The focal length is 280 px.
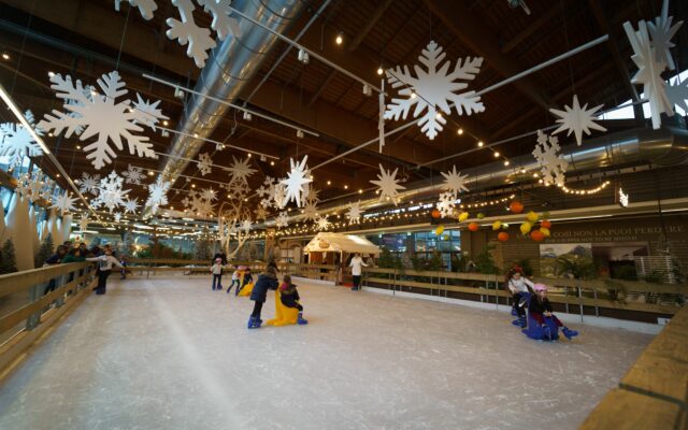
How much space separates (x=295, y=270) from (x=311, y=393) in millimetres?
15007

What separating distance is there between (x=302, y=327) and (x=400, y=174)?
8129 mm

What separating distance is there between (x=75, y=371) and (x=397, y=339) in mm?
3803

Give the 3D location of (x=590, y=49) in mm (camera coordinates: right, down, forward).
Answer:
(5034, -3367, 5730)

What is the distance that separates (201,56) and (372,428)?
2853 millimetres

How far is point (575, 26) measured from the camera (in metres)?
5.04

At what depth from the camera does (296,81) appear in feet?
20.6

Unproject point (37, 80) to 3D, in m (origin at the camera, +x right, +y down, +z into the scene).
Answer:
(-6.37, -2.80, 5.83)

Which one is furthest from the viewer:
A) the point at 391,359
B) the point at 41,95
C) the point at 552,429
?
the point at 41,95

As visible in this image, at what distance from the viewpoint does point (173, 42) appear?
5055 millimetres

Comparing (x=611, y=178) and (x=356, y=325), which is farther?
(x=611, y=178)

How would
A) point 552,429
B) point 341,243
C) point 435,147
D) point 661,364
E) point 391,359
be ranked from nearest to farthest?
point 661,364, point 552,429, point 391,359, point 435,147, point 341,243

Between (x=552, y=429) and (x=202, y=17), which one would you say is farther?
(x=202, y=17)

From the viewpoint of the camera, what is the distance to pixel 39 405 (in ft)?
7.13

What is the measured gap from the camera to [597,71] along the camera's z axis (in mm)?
6074

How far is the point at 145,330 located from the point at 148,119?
3.27 m

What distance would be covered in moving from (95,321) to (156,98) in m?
5.04

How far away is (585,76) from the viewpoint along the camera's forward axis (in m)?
6.27

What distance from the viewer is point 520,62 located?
18.6 feet

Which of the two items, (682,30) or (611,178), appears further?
(611,178)

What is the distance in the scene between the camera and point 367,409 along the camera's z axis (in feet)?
7.55

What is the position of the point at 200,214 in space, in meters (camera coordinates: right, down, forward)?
(-6.36, -0.02, 12.45)

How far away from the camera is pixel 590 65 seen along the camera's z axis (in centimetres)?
610
